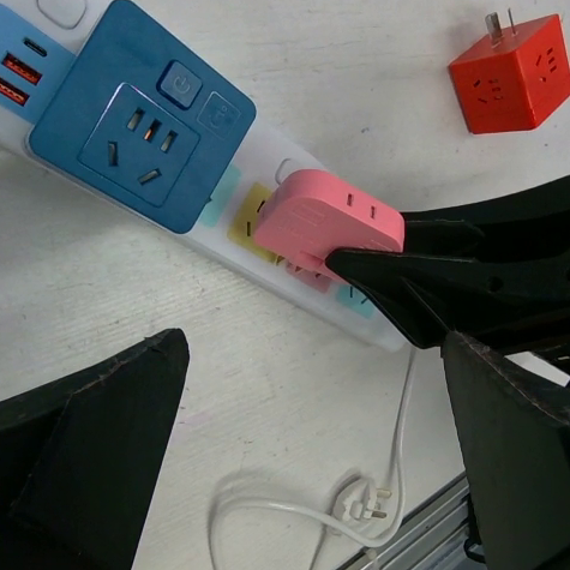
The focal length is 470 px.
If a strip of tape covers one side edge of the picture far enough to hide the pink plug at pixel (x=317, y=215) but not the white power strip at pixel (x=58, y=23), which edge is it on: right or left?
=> Right.
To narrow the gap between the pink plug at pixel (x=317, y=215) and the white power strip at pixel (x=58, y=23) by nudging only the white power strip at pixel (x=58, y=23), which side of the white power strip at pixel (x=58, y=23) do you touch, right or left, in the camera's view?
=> Left.
